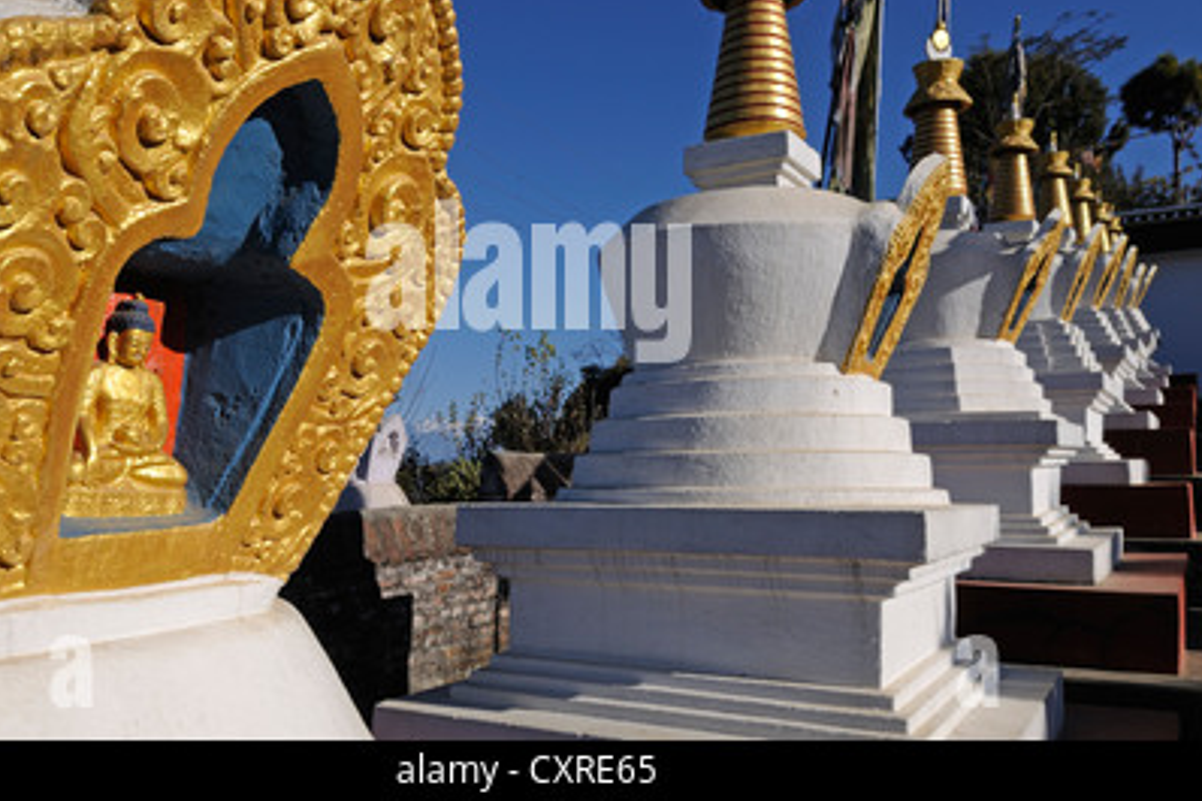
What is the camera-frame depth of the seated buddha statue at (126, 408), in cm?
161.7
